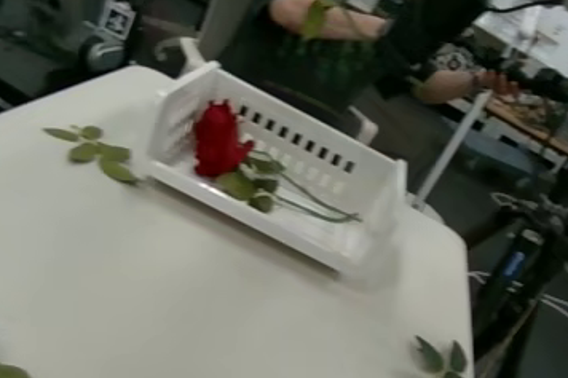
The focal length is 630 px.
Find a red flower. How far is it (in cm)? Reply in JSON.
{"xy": [219, 145], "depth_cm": 88.6}
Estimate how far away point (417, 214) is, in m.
1.218
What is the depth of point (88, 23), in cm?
224.8
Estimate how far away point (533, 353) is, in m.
2.660
